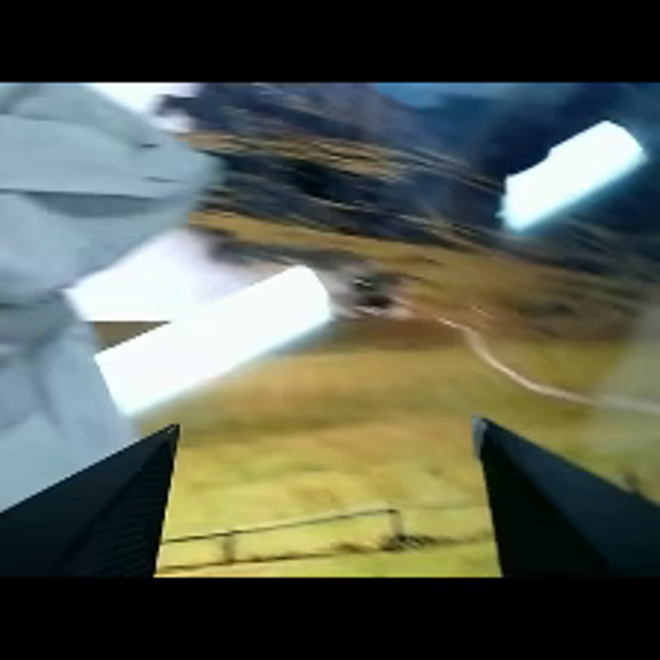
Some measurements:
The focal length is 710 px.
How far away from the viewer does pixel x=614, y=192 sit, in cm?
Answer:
61.9 cm
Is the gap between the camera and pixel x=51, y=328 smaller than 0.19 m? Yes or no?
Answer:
no
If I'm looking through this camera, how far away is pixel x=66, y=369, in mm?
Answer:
425 mm
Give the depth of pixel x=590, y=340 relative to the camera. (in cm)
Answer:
54.4 cm
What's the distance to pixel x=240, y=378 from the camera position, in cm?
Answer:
45.2 cm
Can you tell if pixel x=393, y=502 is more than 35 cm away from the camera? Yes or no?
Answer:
yes
